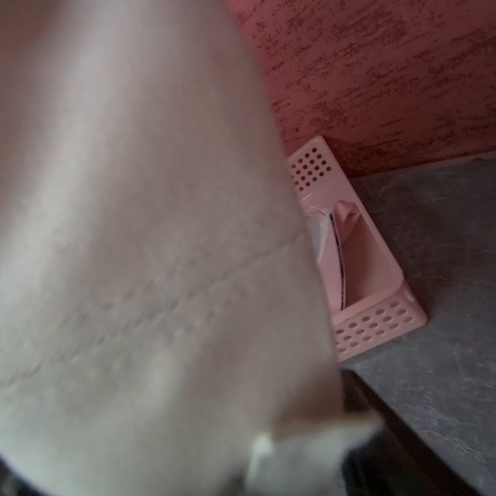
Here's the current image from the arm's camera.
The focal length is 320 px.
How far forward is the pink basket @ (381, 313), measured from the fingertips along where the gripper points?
6.8 inches
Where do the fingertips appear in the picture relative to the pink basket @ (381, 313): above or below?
below
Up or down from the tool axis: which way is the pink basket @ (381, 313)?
down
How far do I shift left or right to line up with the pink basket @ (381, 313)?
6.6 inches to the right
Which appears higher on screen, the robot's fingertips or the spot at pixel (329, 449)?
the robot's fingertips
